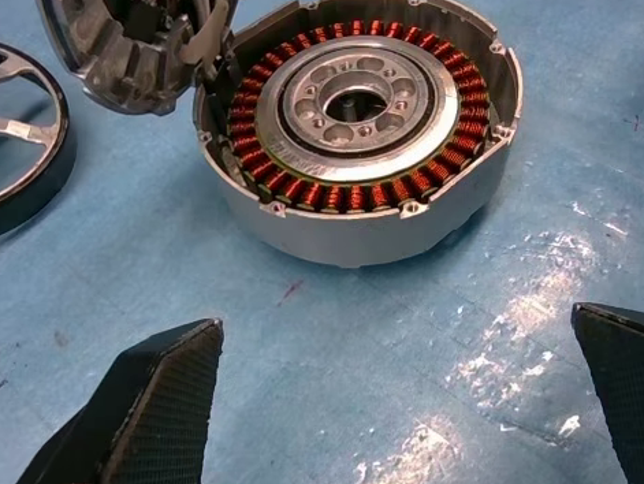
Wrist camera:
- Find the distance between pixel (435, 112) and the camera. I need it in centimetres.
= 14.6
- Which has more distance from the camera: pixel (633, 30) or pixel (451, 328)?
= pixel (633, 30)
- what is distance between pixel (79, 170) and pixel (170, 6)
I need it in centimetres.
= 7.6
